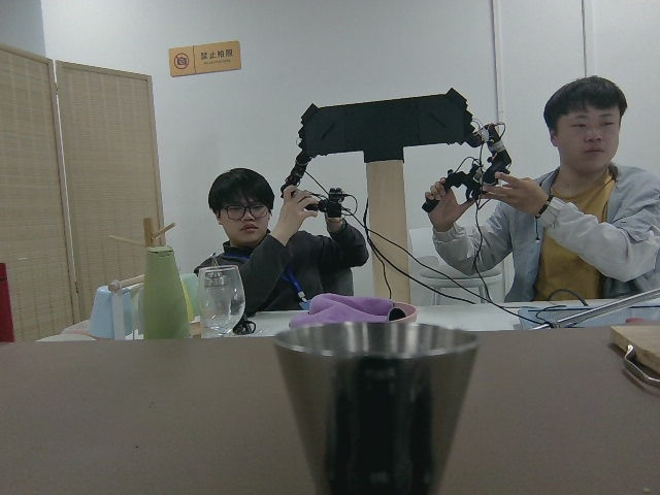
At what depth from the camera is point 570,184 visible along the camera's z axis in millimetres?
1360

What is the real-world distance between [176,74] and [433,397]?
109.56 inches

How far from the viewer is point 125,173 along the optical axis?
207.0cm

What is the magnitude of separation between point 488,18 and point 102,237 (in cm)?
210.5

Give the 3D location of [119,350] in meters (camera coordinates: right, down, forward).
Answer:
(-0.289, 0.137, 0.656)

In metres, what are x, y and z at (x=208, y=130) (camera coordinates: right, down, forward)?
(-0.670, -0.660, 2.641)

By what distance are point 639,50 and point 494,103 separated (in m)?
0.713

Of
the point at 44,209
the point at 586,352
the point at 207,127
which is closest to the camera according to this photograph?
the point at 586,352

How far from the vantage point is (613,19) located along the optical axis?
2.311 meters

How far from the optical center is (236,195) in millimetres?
1414

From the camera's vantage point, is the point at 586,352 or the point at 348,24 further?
the point at 348,24

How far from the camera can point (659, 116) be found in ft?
7.550

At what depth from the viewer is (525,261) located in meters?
1.427

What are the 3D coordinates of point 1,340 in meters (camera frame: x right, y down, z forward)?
(-0.549, 0.151, 0.796)

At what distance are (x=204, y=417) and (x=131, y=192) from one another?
74.14 inches

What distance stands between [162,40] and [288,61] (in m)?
0.726

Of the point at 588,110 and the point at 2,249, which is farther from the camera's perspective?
the point at 2,249

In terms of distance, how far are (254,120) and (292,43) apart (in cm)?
44.8

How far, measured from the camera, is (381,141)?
1215mm

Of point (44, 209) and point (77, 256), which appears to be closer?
point (44, 209)

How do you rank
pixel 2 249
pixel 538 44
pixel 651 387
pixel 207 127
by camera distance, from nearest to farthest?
pixel 651 387 → pixel 2 249 → pixel 538 44 → pixel 207 127

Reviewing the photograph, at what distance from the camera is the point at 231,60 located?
102.29 inches

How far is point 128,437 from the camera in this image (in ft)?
1.252
